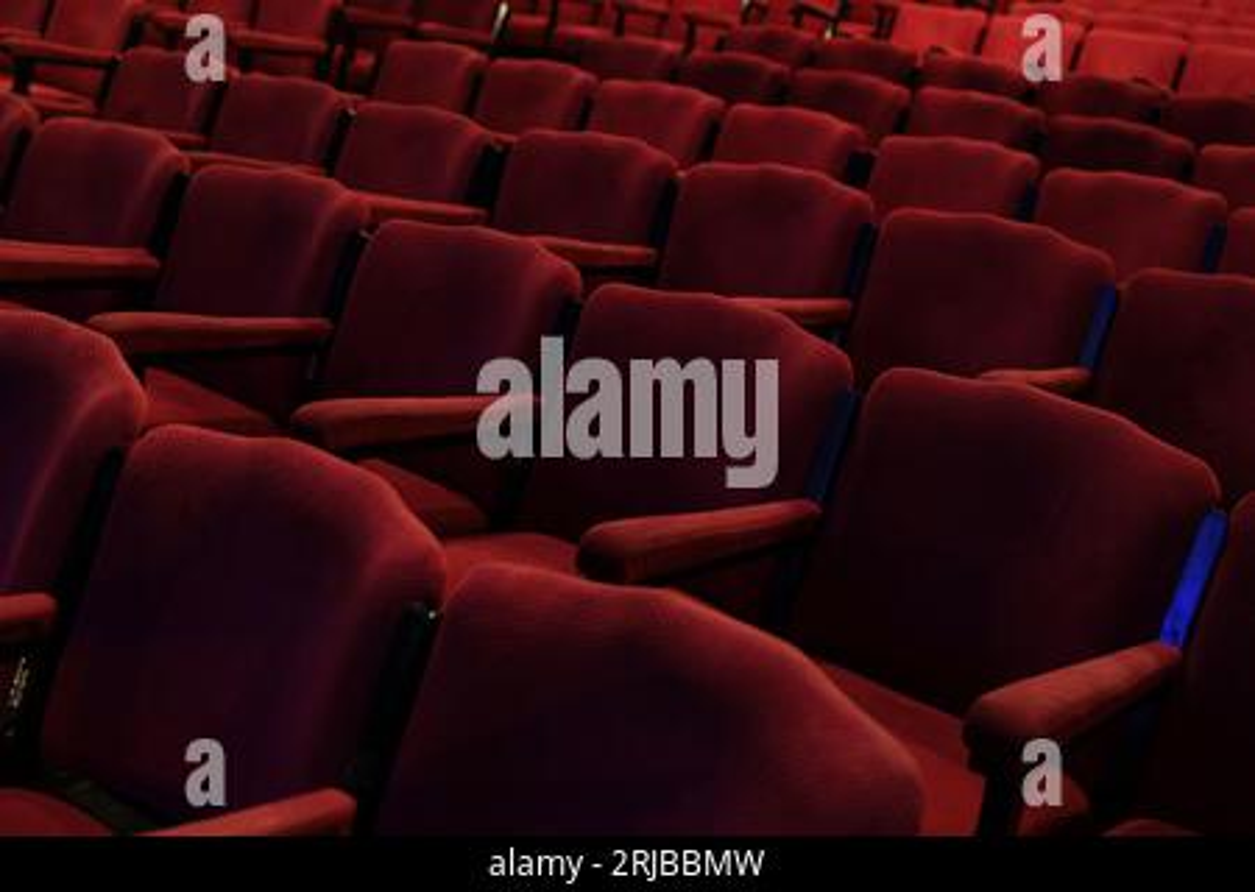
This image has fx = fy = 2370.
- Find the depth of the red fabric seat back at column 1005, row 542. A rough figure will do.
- 2.71 metres
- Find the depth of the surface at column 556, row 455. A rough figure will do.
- 3.14 metres
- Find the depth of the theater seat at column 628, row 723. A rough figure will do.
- 2.12 metres
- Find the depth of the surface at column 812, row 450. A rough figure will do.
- 2.93 metres
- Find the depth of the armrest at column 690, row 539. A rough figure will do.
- 2.64 metres
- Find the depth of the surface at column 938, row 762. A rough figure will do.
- 2.61 metres
